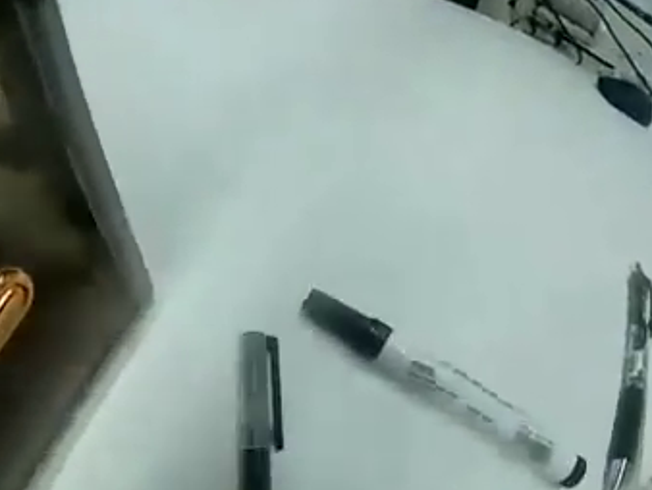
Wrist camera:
foreground pick, the slim black pen near [257, 450] vs the white tabletop near [406, 164]: The slim black pen.
the spot at pixel [53, 180] z distance from camera: 0.079 metres.
camera-to-spot at pixel [483, 344] distance: 0.159 metres.
range to the spot at pixel [427, 83]: 0.288 metres.
